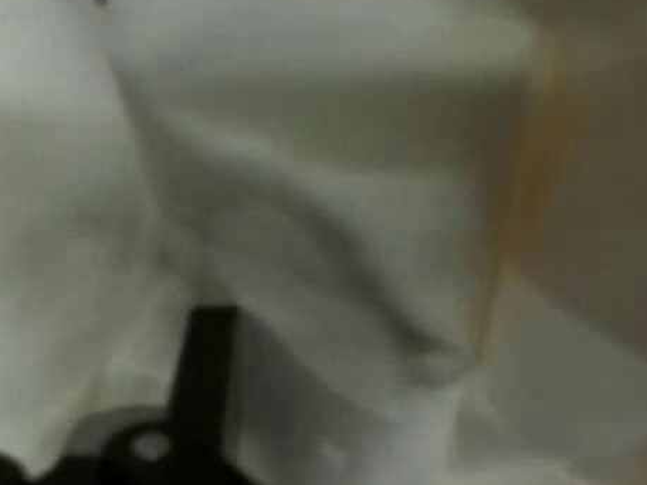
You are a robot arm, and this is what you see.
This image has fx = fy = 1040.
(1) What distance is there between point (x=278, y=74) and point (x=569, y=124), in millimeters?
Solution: roughly 42 mm
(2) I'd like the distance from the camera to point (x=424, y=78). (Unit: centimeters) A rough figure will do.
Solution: 15 cm, roughly.
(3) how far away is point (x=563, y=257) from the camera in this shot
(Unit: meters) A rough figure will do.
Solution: Approximately 0.15 m.
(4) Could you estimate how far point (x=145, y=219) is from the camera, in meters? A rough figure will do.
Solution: Roughly 0.16 m from the viewpoint.
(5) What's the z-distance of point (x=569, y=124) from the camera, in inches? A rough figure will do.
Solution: 6 in.
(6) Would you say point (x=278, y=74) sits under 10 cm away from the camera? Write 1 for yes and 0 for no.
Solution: 0
